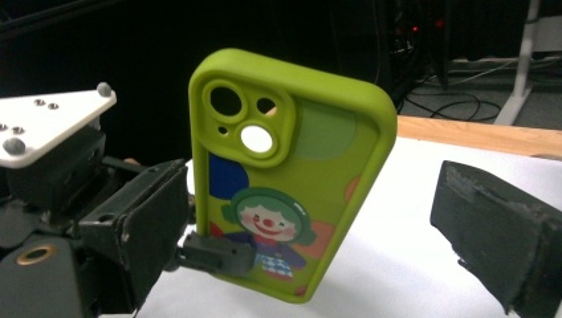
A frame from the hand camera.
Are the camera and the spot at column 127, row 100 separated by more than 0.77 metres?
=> yep
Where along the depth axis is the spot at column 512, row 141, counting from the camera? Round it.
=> about 41 centimetres
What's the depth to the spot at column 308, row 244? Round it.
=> about 14 centimetres
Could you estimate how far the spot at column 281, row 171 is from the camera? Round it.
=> about 12 centimetres
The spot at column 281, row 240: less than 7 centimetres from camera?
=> nope
